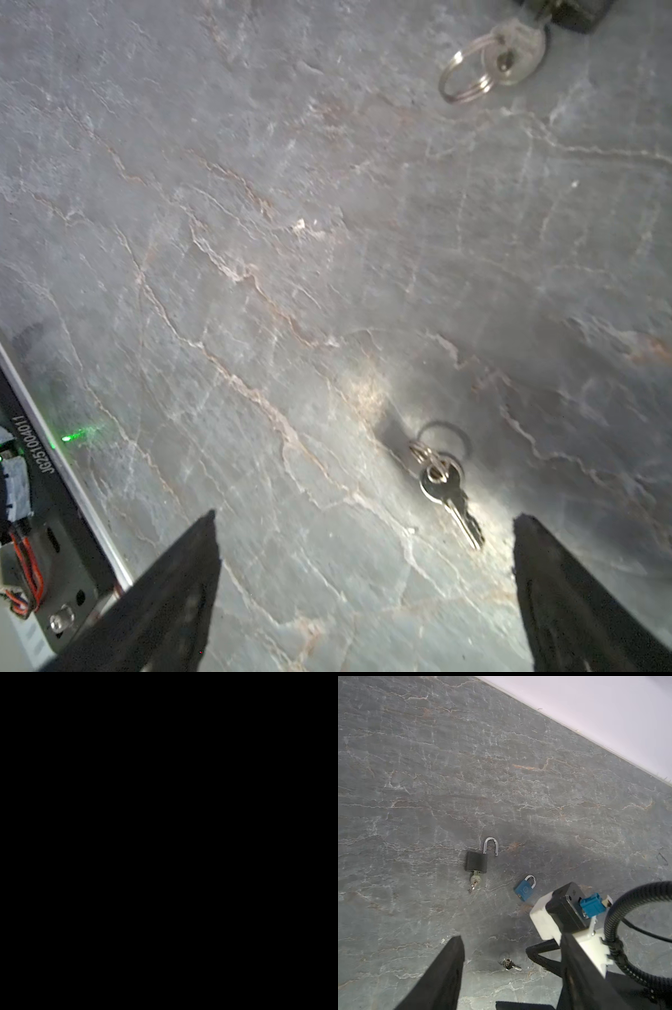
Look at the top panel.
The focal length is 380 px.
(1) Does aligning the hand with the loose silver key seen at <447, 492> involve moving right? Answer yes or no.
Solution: Yes.
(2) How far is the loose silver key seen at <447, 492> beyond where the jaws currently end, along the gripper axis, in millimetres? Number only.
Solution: 27
